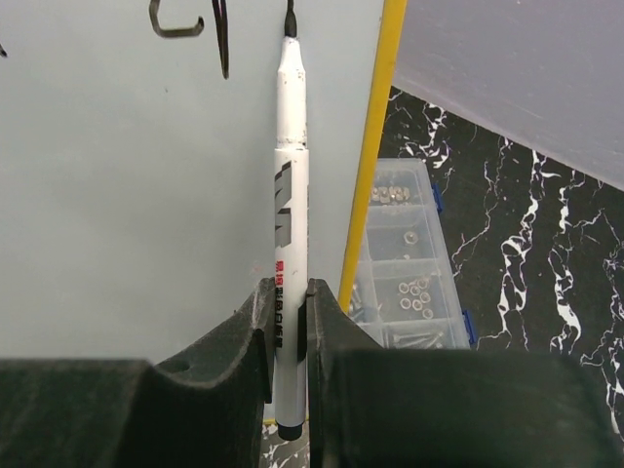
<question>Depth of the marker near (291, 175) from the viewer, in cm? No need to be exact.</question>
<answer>13</answer>
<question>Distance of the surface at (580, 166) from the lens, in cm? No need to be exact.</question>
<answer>46</answer>
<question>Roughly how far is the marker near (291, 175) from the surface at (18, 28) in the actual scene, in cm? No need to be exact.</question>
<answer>8</answer>
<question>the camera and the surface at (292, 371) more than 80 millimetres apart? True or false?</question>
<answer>True</answer>
